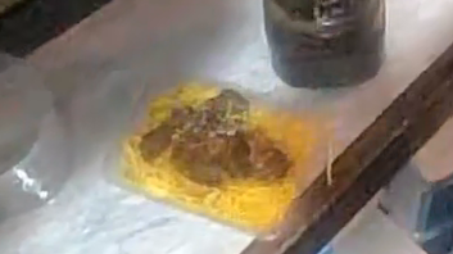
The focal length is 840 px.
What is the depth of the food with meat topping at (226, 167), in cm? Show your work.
Edge pixels: (138, 123), (307, 182)
True span ≈ 15.4 cm
Span in pixels = √((307 - 138)² + (182 - 123)²) = 179 px
Distance from the camera = focal length × true span / span in pixels = 840 × 15.4 / 179 = 72.3 cm
